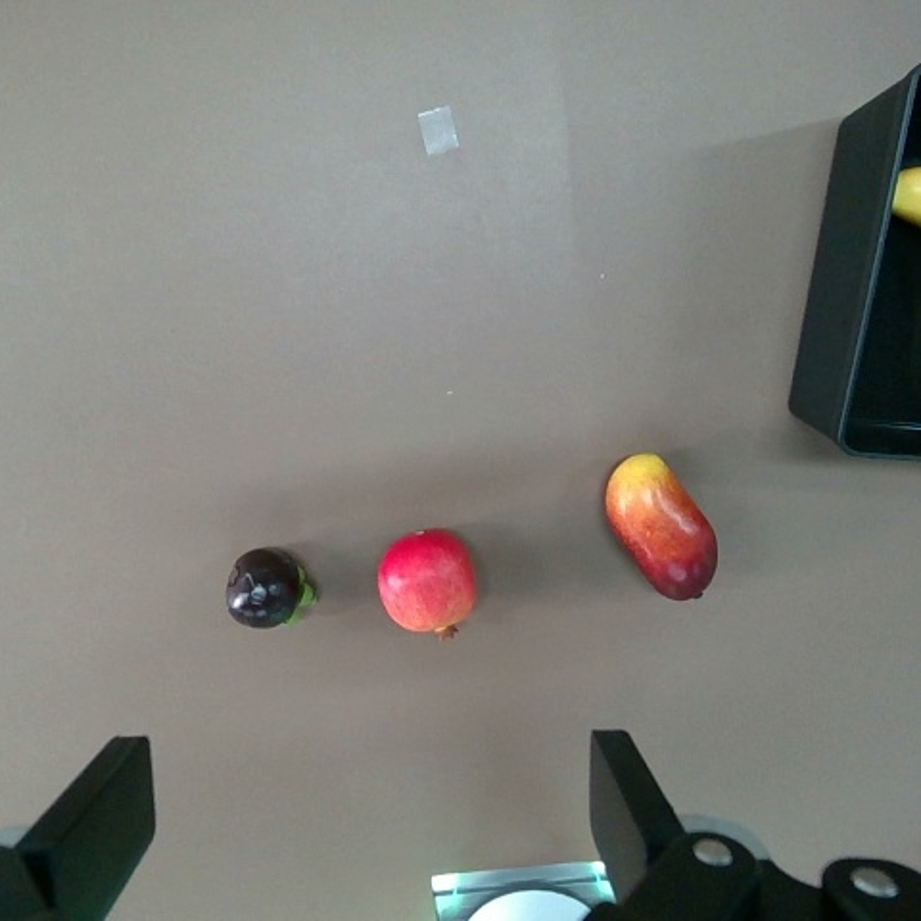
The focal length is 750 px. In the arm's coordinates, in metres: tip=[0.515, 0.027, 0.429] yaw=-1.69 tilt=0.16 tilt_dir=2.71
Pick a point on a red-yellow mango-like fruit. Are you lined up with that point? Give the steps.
Red-yellow mango-like fruit: pixel (657, 519)
Where the gripper would land: (436, 413)
Error right in the image ≈ 0.164 m
Error up in the image ≈ -0.073 m
Image right, in the arm's axes = (cos(yaw), sin(yaw)) = (cos(-1.69), sin(-1.69)) = (-0.119, -0.993)
Image up, in the arm's axes = (-sin(yaw), cos(yaw)) = (0.993, -0.119)
Move = error right × image right + error up × image up = 0.164 × (-0.119, -0.993) + (-0.073) × (0.993, -0.119) = (-0.092, -0.154) m
Target = tip + move = (0.515, 0.027) + (-0.092, -0.154) = (0.423, -0.127) m
Length of the move = √((-0.092)² + (-0.154)²) = 0.179 m
Lined up (within 0.02 m)? 0.179 ≥ 0.02, so no
